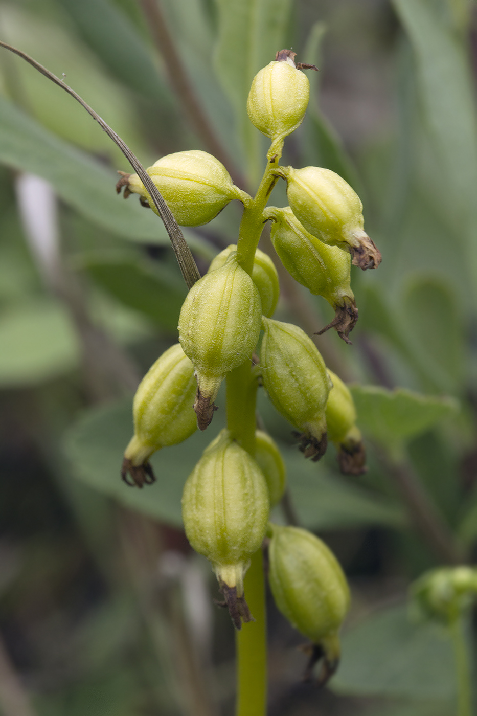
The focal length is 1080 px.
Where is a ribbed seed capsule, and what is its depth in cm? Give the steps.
Location: (226, 515)
Edges: (222, 431), (236, 627)
Size in pixels = sqrt((236 - 222)**2 + (627 - 431)**2) = 196 px
Real size ~ 1.2 cm
Distance from the camera = focal length * real size / size in pixels = 1080 * 1.2 / 196 = 6.6 cm
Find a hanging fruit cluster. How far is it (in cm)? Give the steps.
Location: (276, 363)
Edges: (259, 71), (323, 677)
Size in pixels = sqrt((323 - 259)**2 + (677 - 71)**2) = 609 px
Real size ~ 3.8 cm
Distance from the camera = focal length * real size / size in pixels = 1080 * 3.8 / 609 = 6.7 cm
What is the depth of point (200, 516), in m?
0.068
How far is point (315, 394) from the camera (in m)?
0.068
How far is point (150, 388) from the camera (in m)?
0.071
